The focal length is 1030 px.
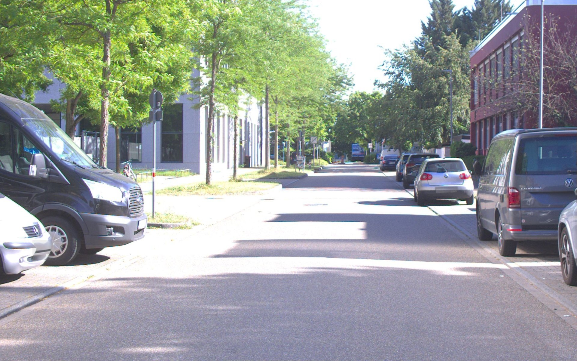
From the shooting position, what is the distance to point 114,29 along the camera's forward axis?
73.9 feet

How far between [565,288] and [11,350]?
6723 mm

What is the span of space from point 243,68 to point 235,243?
96.8 feet

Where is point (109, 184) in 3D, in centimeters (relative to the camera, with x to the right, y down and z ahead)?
(-249, 11, 1446)

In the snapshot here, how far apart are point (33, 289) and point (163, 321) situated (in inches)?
114

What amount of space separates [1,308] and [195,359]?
341cm

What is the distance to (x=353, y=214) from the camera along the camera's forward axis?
25.6 m

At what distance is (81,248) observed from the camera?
14170mm

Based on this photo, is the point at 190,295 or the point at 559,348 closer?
the point at 559,348

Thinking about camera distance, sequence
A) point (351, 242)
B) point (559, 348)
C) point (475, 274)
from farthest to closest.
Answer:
1. point (351, 242)
2. point (475, 274)
3. point (559, 348)

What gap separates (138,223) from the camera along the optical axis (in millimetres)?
14468

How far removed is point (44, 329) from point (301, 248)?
7558 mm

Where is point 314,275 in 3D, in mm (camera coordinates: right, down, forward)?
(352, 1234, 12931)

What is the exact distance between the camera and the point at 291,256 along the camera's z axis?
1516cm

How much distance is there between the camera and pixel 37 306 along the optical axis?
1059 centimetres

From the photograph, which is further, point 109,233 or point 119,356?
point 109,233

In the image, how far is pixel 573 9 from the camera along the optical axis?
48.1m

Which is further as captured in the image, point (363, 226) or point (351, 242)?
point (363, 226)

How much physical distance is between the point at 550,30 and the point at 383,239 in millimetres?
32828

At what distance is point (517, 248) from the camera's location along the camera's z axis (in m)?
15.9

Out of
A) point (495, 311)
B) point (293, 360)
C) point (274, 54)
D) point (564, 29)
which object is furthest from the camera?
point (564, 29)

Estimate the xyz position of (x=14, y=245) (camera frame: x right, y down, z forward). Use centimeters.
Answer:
(-312, 79, 1181)

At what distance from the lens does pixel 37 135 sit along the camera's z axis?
14.4 m
